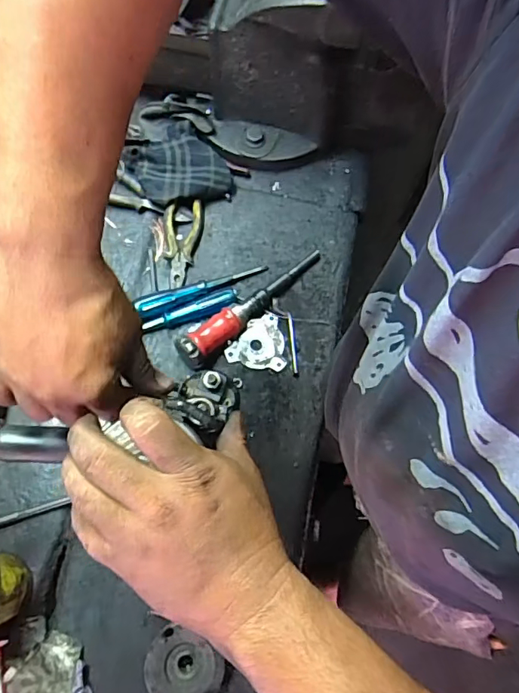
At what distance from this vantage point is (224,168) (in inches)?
29.35

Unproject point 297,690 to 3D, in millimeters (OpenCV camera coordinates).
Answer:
(21, 186, 271)

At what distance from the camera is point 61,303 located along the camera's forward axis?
0.30 metres

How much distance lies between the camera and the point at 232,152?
0.76 m

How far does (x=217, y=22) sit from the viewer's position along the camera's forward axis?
625 millimetres

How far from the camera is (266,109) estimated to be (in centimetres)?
73.4

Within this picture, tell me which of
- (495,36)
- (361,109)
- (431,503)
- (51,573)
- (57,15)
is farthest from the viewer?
(361,109)

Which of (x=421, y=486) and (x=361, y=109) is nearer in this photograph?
(x=421, y=486)

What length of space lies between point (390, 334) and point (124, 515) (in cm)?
21.4

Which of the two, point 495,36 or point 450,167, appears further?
point 450,167

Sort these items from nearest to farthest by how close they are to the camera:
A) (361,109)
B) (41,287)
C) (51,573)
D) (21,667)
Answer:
(41,287)
(21,667)
(51,573)
(361,109)

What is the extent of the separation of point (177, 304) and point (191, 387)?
297 mm

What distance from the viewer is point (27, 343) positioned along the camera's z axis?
309 mm

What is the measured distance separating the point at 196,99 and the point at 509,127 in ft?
2.15

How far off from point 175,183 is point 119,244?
12.0cm

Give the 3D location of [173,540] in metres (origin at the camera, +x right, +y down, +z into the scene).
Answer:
(-0.049, 0.109, 0.283)

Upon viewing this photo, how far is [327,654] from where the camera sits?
0.28 meters

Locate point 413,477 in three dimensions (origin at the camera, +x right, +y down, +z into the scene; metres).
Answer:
(0.112, 0.095, 0.364)

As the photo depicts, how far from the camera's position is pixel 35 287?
293 mm

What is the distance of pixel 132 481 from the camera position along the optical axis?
0.937 feet

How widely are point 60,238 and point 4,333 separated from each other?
7.3 cm

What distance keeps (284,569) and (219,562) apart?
43 millimetres

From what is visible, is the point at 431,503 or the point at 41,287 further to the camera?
the point at 431,503
